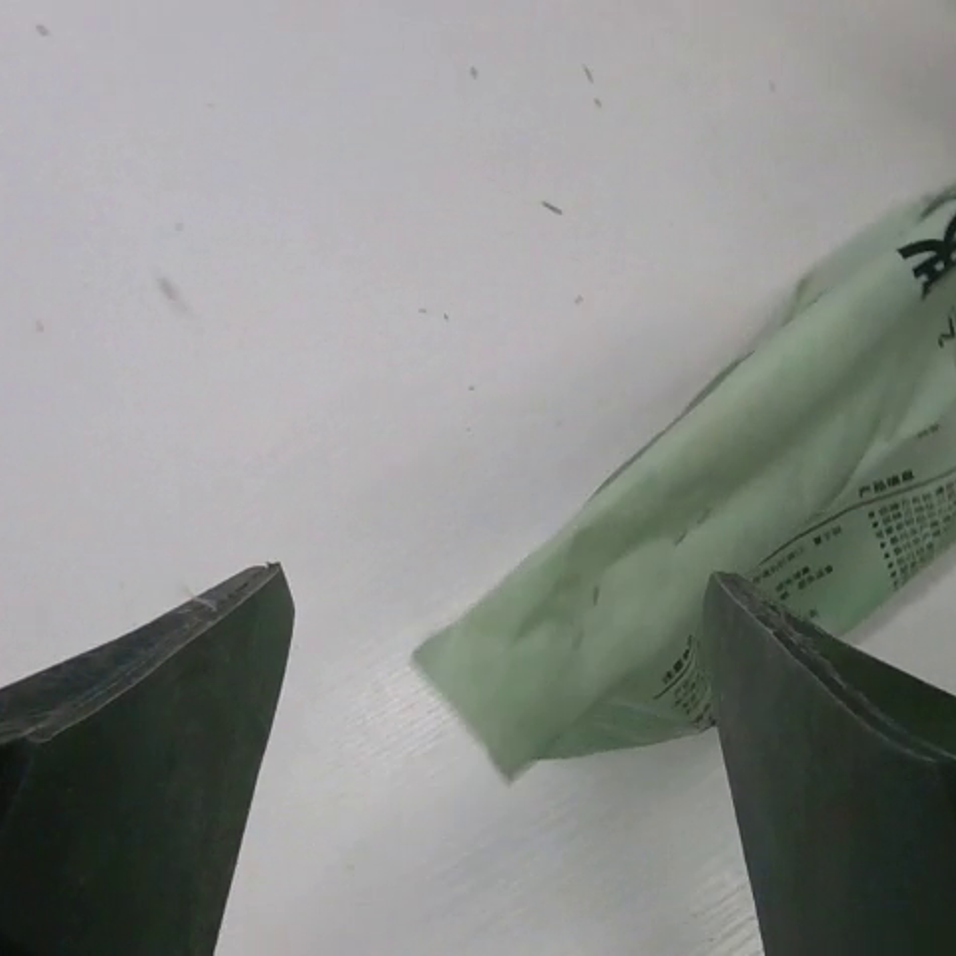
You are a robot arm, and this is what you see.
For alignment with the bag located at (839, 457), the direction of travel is right.
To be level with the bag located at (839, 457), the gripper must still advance 2.2 inches.
